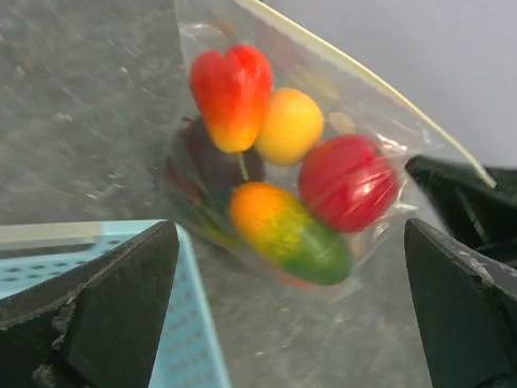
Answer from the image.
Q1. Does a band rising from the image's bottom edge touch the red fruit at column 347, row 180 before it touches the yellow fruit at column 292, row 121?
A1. Yes

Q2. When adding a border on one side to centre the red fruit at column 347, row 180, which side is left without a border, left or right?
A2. Left

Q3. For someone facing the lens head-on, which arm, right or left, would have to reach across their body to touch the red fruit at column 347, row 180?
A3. Right

